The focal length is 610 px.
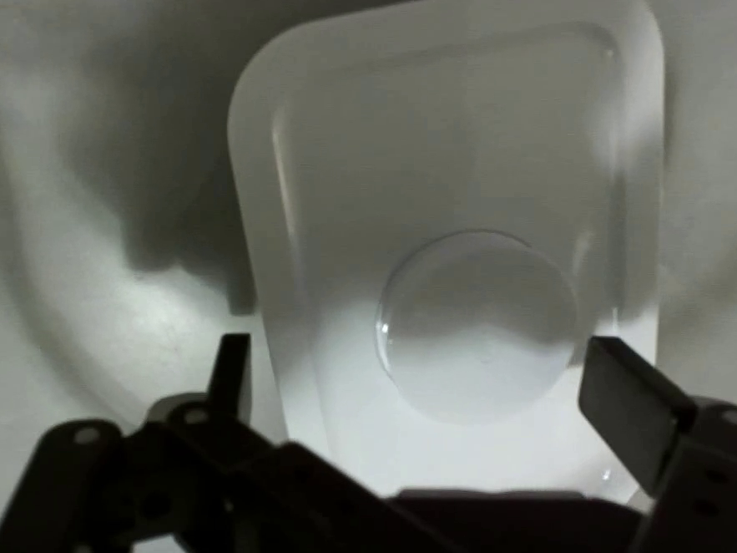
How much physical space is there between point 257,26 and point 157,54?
0.027m

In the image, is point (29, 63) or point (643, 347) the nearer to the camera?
point (29, 63)

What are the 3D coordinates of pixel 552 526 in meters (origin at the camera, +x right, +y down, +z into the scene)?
(0.027, 0.037, 0.092)

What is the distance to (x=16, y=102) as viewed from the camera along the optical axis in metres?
0.153

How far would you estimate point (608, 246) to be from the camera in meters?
0.198

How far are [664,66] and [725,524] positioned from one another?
0.145 m

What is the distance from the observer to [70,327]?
0.175m

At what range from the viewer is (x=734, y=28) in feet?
0.624

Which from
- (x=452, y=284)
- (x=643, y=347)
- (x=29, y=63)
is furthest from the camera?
(x=643, y=347)

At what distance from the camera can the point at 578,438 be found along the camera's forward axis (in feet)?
0.716

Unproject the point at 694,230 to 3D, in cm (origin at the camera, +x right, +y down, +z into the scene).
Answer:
(10.5, -1.5, 21.0)

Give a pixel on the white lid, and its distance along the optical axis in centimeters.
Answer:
(457, 200), 18.3 centimeters

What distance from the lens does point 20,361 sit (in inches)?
6.88

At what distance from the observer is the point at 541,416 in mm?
211

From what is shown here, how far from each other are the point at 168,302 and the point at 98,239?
0.027m

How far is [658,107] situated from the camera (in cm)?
18.4

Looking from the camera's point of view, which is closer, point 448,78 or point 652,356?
point 448,78

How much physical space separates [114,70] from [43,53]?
0.70 inches
